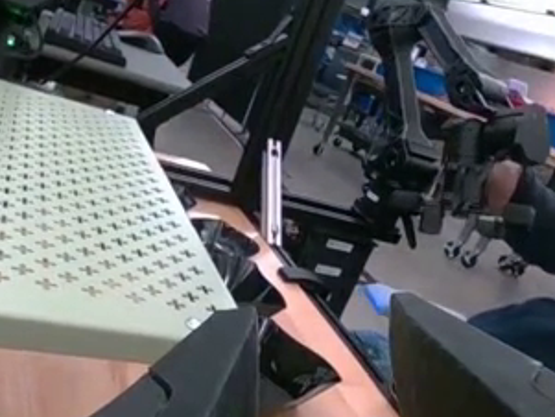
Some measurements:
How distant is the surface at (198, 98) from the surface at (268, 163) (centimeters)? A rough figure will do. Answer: 13 cm
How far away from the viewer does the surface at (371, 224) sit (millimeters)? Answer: 971 mm
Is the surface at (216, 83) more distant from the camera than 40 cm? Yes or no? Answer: yes
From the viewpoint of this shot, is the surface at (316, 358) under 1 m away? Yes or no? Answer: yes
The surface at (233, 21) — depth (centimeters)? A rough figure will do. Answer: 338 cm
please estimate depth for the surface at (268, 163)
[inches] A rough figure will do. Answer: 33 in
